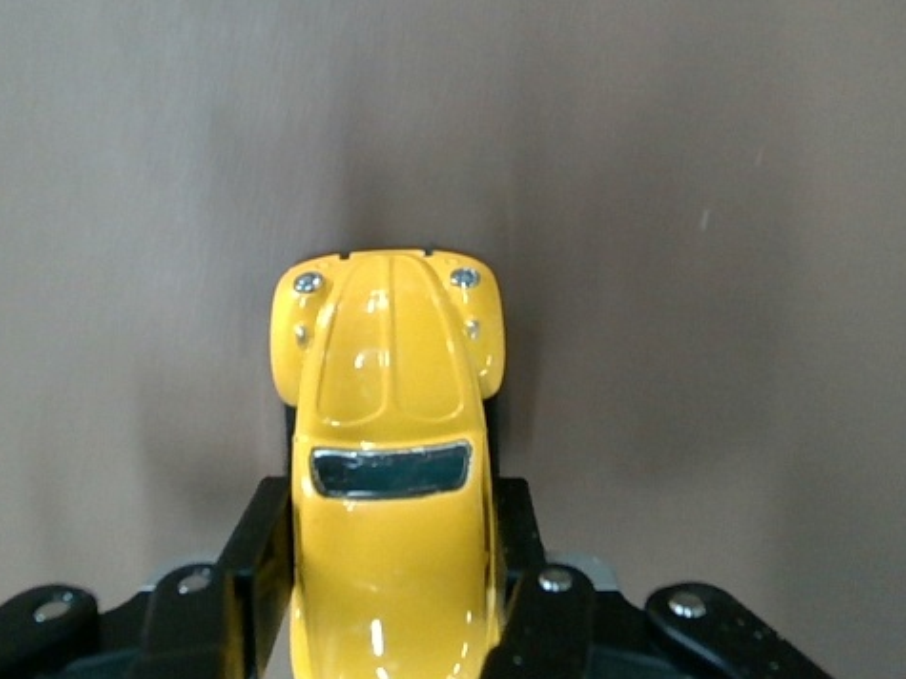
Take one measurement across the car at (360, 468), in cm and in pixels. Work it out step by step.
Actual span ≈ 3.6 cm
Opposite edges: (290, 468), (491, 468)
Apparent span = 491 - 290 = 201 px
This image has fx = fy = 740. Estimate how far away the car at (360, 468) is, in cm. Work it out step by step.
Depth = focal length * actual span / apparent span = 740 * 3.6 / 201 = 13.3 cm
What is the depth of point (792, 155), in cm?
15.6
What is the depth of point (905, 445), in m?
0.165
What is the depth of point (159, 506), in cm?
15.4
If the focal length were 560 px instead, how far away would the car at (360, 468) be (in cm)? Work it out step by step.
Depth = focal length * actual span / apparent span = 560 * 3.6 / 201 = 10.0 cm
